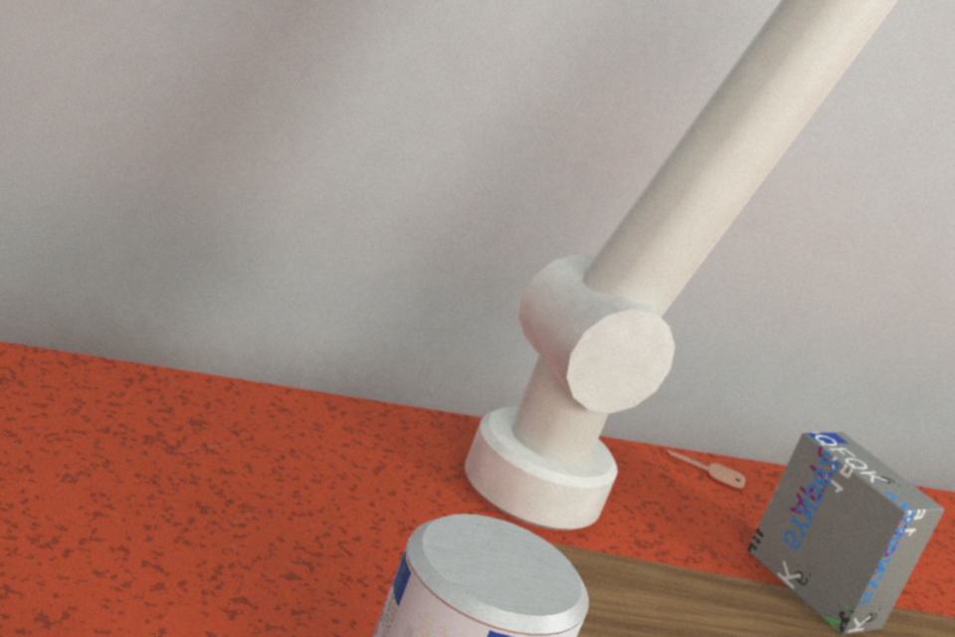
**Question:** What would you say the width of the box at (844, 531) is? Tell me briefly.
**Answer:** roughly 8.6 cm

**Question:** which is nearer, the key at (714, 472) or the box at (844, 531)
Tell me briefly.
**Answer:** The box, I think.

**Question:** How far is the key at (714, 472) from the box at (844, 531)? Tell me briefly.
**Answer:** Roughly 14.6 cm.

